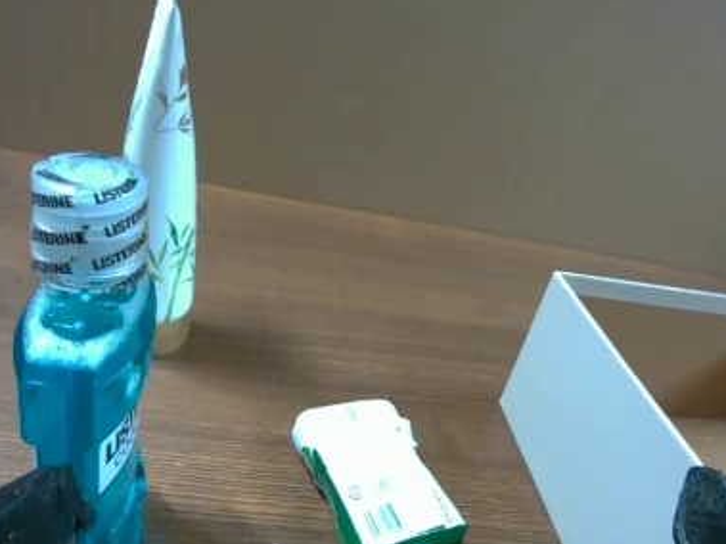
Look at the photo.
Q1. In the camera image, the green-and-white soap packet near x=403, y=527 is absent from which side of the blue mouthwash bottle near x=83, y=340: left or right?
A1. left

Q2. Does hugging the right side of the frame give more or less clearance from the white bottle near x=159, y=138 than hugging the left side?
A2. more

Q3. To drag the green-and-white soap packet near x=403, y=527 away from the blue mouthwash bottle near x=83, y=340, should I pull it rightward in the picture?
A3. yes

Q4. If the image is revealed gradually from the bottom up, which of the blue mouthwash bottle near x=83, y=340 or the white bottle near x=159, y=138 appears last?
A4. the white bottle

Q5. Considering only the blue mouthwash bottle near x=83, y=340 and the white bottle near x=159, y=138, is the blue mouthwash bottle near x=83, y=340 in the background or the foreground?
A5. the foreground

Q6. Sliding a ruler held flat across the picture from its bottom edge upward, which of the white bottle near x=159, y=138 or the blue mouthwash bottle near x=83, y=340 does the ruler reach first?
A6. the blue mouthwash bottle

